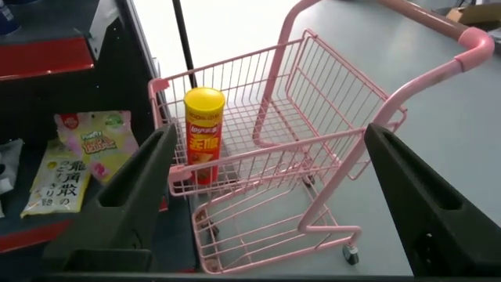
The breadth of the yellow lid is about 3 inches.
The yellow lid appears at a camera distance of 17 inches.
